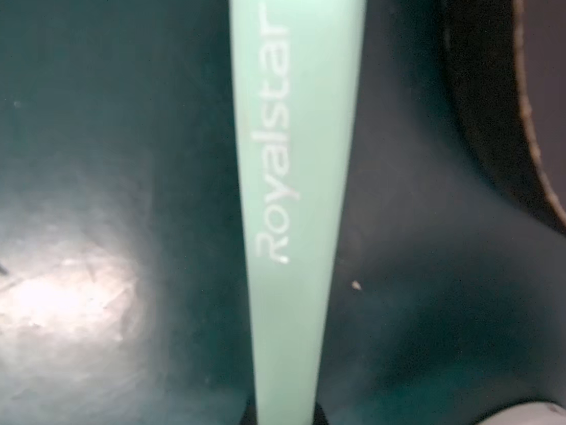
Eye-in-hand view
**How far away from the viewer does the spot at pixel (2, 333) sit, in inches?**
Approximately 3 inches.

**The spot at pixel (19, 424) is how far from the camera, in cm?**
It's 8 centimetres away.

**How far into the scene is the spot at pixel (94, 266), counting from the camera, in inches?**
3 inches or so.

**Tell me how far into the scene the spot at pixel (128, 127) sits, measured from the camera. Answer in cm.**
Roughly 6 centimetres from the viewpoint.

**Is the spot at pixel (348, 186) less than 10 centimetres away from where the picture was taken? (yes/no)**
Yes.

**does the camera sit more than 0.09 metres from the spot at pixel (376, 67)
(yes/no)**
No.

